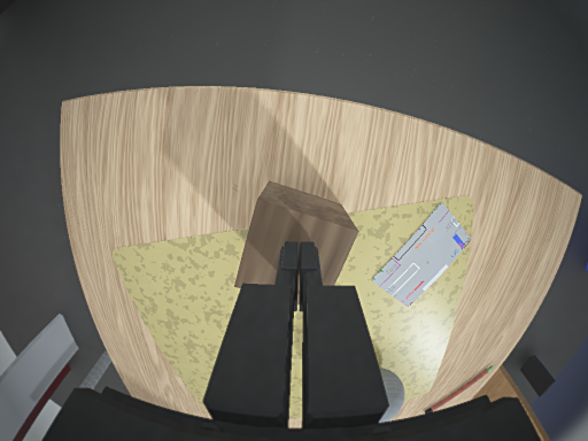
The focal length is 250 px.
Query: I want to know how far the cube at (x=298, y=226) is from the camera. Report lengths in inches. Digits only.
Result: 4.8
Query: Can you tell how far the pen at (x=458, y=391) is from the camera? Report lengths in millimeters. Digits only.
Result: 261
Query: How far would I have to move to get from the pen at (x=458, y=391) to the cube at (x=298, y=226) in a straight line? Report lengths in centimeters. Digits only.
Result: 39.7
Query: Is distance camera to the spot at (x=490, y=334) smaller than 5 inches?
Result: No.
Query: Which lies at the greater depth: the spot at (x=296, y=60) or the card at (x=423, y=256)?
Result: spot at (x=296, y=60)
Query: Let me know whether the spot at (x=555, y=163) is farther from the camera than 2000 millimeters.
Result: No.
